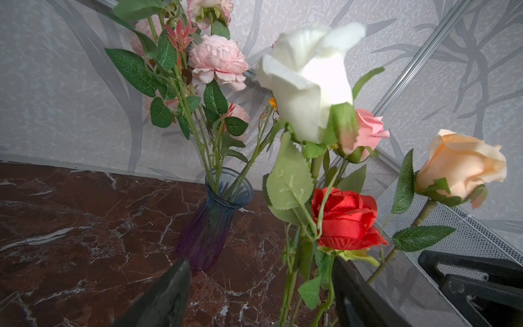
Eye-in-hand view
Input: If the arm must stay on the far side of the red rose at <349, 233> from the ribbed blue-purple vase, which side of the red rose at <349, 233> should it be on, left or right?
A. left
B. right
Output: B. right
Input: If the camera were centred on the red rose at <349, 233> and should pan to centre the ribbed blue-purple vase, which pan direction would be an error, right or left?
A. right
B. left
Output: A. right
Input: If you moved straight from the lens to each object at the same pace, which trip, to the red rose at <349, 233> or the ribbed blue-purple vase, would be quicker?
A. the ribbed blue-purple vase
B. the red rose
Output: B. the red rose
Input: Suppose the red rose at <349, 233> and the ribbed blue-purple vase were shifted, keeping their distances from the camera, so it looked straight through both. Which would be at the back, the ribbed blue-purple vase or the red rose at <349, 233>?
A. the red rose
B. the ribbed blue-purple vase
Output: B. the ribbed blue-purple vase
